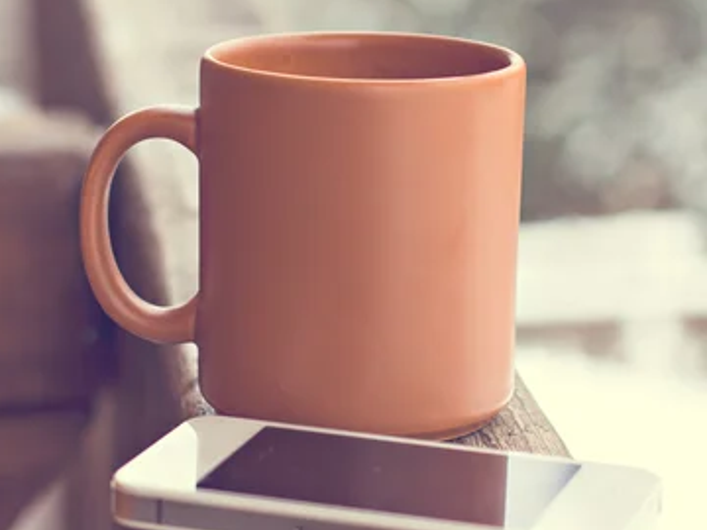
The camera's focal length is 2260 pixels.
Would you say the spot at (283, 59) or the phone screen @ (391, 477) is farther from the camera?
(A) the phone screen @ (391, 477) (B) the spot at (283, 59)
(B) the spot at (283, 59)
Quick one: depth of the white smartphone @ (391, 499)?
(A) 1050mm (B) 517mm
(B) 517mm
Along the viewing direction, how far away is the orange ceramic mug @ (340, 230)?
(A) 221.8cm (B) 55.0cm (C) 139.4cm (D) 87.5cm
(B) 55.0cm
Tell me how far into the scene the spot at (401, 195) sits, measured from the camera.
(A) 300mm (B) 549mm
(B) 549mm
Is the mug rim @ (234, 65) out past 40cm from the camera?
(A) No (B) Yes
(B) Yes
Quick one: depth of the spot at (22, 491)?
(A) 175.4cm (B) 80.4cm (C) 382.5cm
(B) 80.4cm
